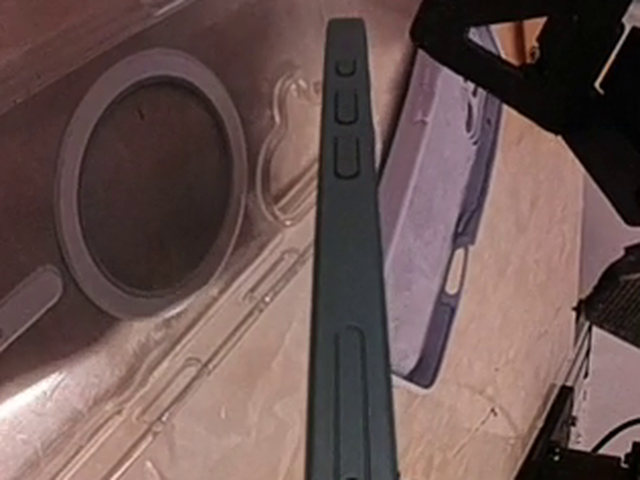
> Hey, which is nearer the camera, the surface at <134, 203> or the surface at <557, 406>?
Closer: the surface at <134, 203>
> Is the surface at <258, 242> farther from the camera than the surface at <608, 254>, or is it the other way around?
Probably the surface at <608, 254>.
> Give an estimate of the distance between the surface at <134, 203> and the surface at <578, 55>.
Straight line: 5.9 inches.
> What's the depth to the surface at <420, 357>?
It's 10.8 inches away.
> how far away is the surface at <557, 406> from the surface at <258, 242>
Around 18.5 inches, point to point.
